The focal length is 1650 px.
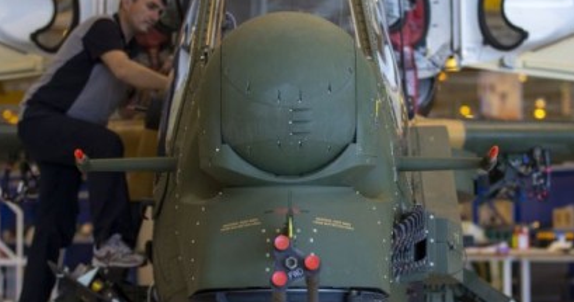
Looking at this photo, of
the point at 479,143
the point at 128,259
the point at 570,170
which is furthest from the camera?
the point at 570,170

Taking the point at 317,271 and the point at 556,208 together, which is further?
the point at 556,208

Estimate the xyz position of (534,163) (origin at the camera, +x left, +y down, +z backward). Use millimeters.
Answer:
(-1488, 76, -9936)

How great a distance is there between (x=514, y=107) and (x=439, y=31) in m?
11.7

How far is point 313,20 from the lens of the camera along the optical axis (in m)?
5.99

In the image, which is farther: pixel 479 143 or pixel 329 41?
pixel 479 143

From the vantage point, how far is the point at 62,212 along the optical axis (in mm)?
8564

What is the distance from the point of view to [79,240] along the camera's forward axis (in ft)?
80.9

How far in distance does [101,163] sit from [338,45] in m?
1.01

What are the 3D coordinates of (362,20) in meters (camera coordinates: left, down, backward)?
(-0.32, -0.56, -7.04)

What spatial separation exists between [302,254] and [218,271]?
347 mm

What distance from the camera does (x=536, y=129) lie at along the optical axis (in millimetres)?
9839

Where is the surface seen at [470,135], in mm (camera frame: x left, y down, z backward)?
(-1069, -90, -9598)

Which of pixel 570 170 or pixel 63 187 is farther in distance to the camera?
pixel 570 170

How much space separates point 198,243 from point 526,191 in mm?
4939

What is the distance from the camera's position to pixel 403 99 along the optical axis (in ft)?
24.1

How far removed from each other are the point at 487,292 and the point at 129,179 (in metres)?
1.98

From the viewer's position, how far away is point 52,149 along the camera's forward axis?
328 inches

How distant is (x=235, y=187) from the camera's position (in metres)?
5.90

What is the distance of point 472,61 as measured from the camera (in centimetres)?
1006

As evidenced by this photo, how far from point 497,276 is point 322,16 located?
38.7ft

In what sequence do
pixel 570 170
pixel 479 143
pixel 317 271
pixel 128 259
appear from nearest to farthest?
pixel 317 271 < pixel 128 259 < pixel 479 143 < pixel 570 170

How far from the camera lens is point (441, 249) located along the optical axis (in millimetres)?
6303
